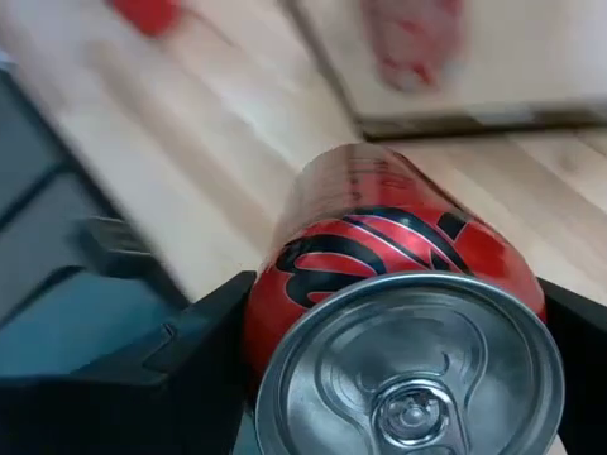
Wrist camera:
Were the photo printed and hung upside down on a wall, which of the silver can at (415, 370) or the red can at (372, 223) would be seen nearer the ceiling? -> the silver can
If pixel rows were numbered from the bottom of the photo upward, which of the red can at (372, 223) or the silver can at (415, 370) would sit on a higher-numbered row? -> the red can
